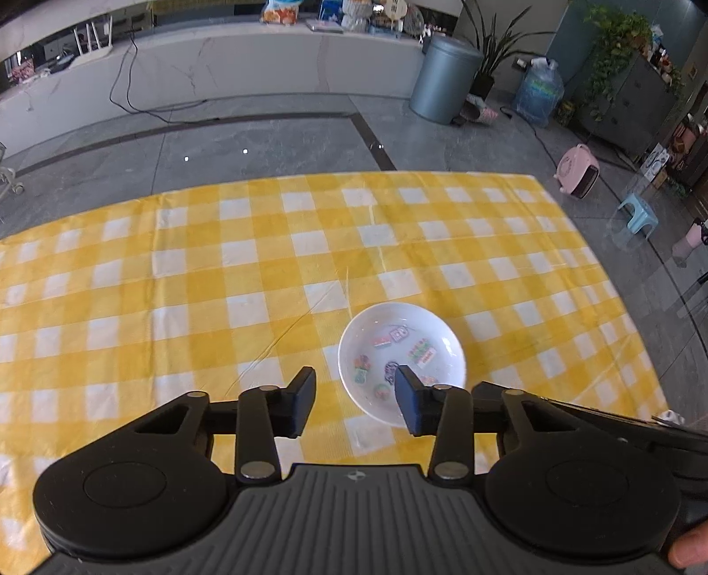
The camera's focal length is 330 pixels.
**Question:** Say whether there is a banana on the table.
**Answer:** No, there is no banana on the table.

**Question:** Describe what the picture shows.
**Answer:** A black gripper is held over a table with a yellow and white checked cloth, where a round white plate holds several small colourful items, with a grey tiled floor and a white counter behind.

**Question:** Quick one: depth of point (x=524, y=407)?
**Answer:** I'd say 8.5 cm.

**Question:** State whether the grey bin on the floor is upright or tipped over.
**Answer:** Upright.

